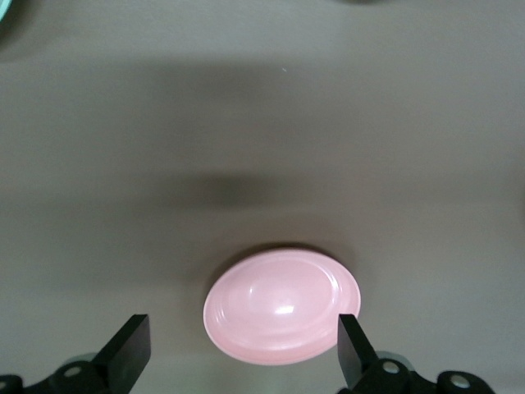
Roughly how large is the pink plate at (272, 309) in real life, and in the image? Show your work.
Real size ≈ 19.6 cm
Opposite edges: (204, 306), (359, 306)
Apparent size = 359 − 204 = 155 px
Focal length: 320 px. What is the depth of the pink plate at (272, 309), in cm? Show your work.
Distance from the camera = focal length × real size / apparent size = 320 × 19.6 / 155 = 40.5 cm
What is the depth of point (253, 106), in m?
0.299
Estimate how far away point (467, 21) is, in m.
0.282
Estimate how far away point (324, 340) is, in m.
0.442
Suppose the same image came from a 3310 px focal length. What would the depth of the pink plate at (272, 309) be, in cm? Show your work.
Distance from the camera = focal length × real size / apparent size = 3310 × 19.6 / 155 = 418.6 cm
